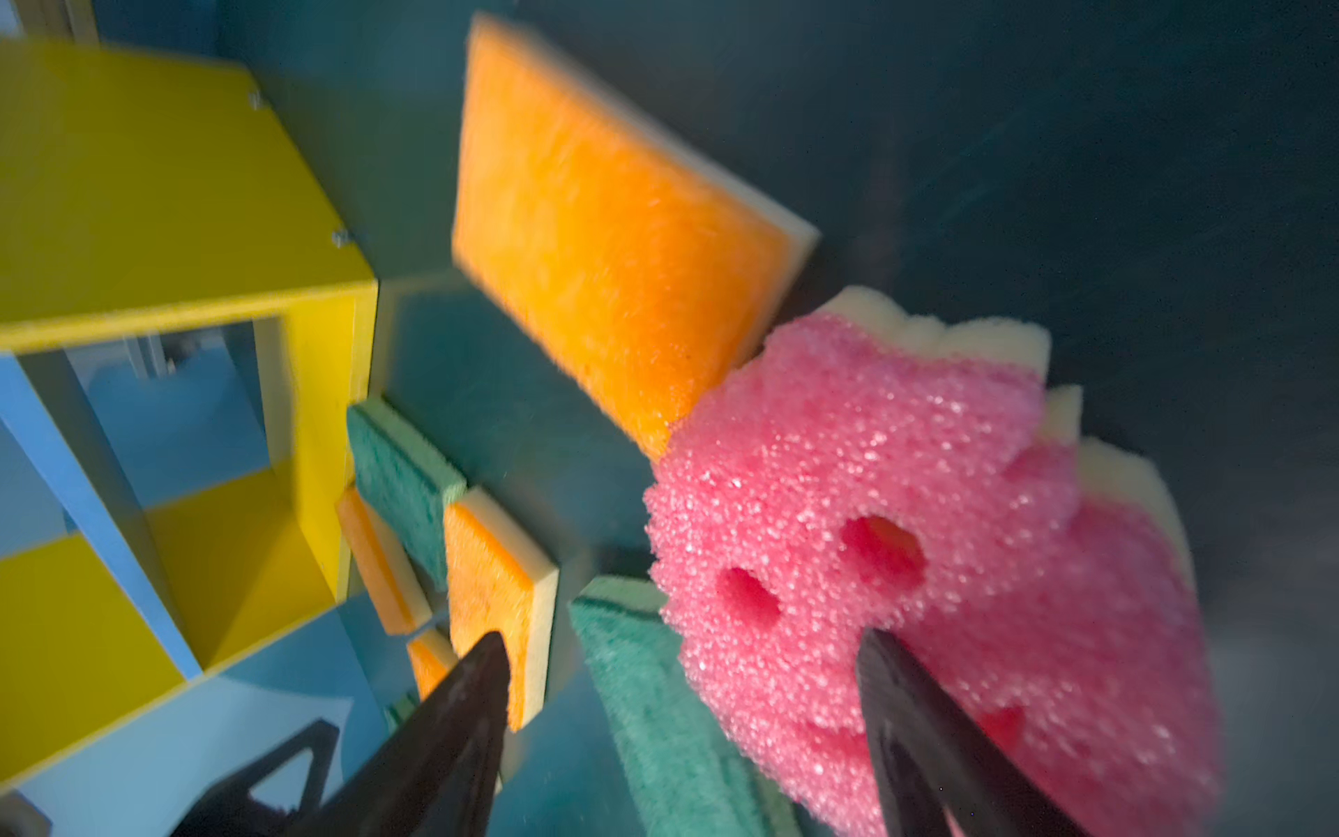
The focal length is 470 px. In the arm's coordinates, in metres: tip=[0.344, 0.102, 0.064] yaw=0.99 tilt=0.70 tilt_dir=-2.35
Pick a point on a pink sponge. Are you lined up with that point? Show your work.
Pink sponge: pixel (881, 483)
Going straight down, the gripper lands at: (718, 596)
Error right in the picture ~ 0.029 m
Error up in the picture ~ 0.037 m
Picture right, in the arm's axes = (cos(yaw), sin(yaw)) = (cos(0.99), sin(0.99)) = (0.549, 0.836)
Picture up, in the arm's axes = (-sin(yaw), cos(yaw)) = (-0.836, 0.549)
Move = error right * picture right + error up * picture up = 0.029 * (0.549, 0.836) + 0.037 * (-0.836, 0.549) = (-0.015, 0.045) m
Target = tip + move = (0.344, 0.102) + (-0.015, 0.045) = (0.329, 0.147) m
Distance to move = sqrt((-0.015)**2 + 0.045**2) = 0.047 m
Lined up (within 0.02 m)? 0.047 >= 0.02, so no
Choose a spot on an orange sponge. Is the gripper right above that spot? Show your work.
Orange sponge: pixel (374, 545)
Going straight down, the gripper lands at: (718, 596)
Error right in the picture ~ -0.332 m
Error up in the picture ~ -0.158 m, after correcting for the viewing angle (in raw pixels, the point is above the landing spot)
Picture right, in the arm's axes = (cos(yaw), sin(yaw)) = (cos(0.99), sin(0.99)) = (0.549, 0.836)
Picture up, in the arm's axes = (-sin(yaw), cos(yaw)) = (-0.836, 0.549)
Move = error right * picture right + error up * picture up = -0.332 * (0.549, 0.836) + (-0.158) * (-0.836, 0.549) = (-0.050, -0.364) m
Target = tip + move = (0.344, 0.102) + (-0.050, -0.364) = (0.294, -0.262) m
Distance to move = sqrt((-0.050)**2 + (-0.364)**2) = 0.367 m
Lined up (within 0.02 m)? 0.367 >= 0.02, so no
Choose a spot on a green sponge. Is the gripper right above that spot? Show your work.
Green sponge: pixel (699, 789)
Going straight down, the gripper lands at: (718, 596)
Error right in the picture ~ -0.016 m
Error up in the picture ~ -0.101 m
Picture right, in the arm's axes = (cos(yaw), sin(yaw)) = (cos(0.99), sin(0.99)) = (0.549, 0.836)
Picture up, in the arm's axes = (-sin(yaw), cos(yaw)) = (-0.836, 0.549)
Move = error right * picture right + error up * picture up = -0.016 * (0.549, 0.836) + (-0.101) * (-0.836, 0.549) = (0.076, -0.069) m
Target = tip + move = (0.344, 0.102) + (0.076, -0.069) = (0.420, 0.033) m
Distance to move = sqrt(0.076**2 + (-0.069)**2) = 0.103 m
Lined up (within 0.02 m)? 0.103 >= 0.02, so no
